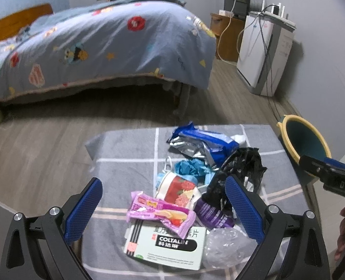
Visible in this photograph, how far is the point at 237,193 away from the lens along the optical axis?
9.4 cm

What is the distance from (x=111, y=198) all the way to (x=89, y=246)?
0.373 feet

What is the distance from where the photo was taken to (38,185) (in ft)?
1.522

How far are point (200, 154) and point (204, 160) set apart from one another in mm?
15

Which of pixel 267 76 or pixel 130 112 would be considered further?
pixel 267 76

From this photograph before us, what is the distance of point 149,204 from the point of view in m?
0.246

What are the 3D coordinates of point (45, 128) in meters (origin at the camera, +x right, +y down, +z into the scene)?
(-0.755, -0.062, 0.681)

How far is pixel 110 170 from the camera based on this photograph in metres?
0.317

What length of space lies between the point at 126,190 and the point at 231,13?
1668 millimetres

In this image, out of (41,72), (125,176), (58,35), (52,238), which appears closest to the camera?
(52,238)

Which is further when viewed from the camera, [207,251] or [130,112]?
[130,112]

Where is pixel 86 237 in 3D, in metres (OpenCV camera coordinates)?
(-0.164, 0.193, 0.217)

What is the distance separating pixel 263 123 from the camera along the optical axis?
0.798 meters

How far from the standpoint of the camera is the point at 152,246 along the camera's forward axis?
20.0cm

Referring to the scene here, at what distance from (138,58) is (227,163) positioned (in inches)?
21.98

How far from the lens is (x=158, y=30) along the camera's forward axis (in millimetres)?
510

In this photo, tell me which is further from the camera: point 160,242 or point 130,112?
point 130,112

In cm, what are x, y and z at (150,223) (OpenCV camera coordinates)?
(-3.5, 14.1, 22.7)

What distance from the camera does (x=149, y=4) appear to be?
501mm

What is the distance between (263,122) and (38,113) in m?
1.495

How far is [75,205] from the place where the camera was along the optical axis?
0.227ft

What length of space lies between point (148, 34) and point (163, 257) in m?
0.708

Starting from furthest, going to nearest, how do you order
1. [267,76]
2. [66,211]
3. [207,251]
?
[267,76] → [207,251] → [66,211]
